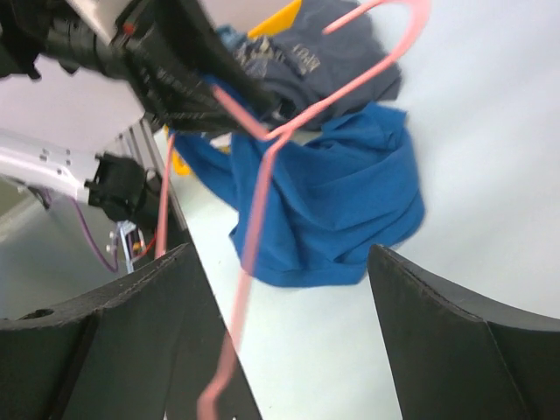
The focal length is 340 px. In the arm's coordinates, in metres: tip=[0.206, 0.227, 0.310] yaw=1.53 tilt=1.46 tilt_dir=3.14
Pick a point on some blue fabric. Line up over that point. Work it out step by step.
Blue fabric: pixel (345, 196)
Going straight down, the gripper lands at: (379, 358)
Gap right in the picture: about -0.009 m
Gap up in the picture: about 0.196 m
Picture right, in the arm's axes = (cos(yaw), sin(yaw)) = (cos(1.53), sin(1.53)) = (0.041, 0.999)
Picture up, in the arm's axes = (-sin(yaw), cos(yaw)) = (-0.999, 0.041)
Move = gap right * picture right + gap up * picture up = -0.009 * (0.041, 0.999) + 0.196 * (-0.999, 0.041) = (-0.196, -0.001) m
Goal = tip + move = (0.206, 0.227) + (-0.196, -0.001) = (0.010, 0.226) m
Length of the move = sqrt((-0.196)^2 + (-0.001)^2) = 0.196 m
Lined up to begin with (within 0.02 m)? 0.196 >= 0.02, so no
